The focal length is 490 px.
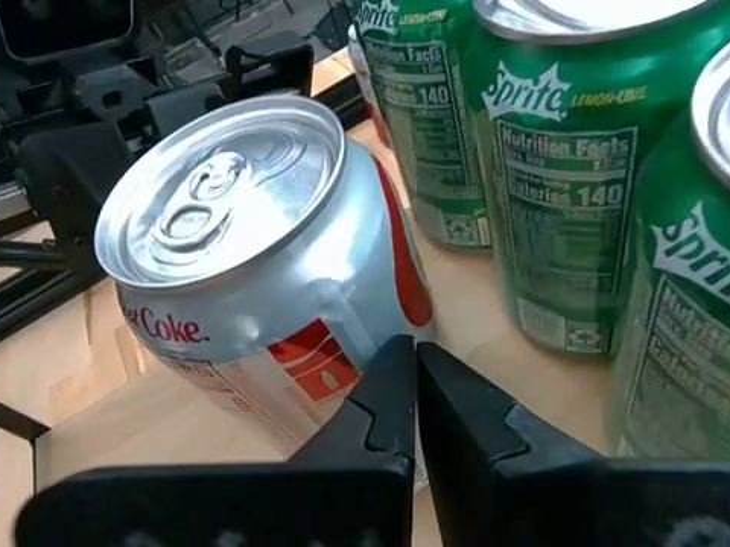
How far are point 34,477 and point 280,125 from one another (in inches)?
8.37

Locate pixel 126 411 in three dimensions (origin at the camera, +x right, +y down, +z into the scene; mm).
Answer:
(-111, 64, 231)

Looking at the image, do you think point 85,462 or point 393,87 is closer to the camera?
point 393,87

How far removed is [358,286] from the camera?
0.100 m

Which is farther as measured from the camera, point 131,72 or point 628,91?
point 131,72

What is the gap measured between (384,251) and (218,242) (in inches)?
1.33

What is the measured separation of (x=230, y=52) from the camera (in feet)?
0.681

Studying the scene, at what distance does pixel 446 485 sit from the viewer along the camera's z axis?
0.256 ft

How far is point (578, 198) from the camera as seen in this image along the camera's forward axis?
0.392ft

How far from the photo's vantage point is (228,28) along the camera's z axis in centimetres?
307.7

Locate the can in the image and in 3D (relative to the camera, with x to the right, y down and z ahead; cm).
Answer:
(247,260), at (-2.2, -0.2, 9.2)

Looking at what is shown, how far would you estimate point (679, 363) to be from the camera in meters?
0.087

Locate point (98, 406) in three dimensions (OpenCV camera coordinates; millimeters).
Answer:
(-128, 64, 238)

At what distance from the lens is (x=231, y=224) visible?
0.326 feet

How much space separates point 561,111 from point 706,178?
4.1cm

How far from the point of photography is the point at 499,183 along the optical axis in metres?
0.134

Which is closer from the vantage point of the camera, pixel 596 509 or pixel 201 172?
pixel 596 509

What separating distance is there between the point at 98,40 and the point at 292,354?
157 millimetres
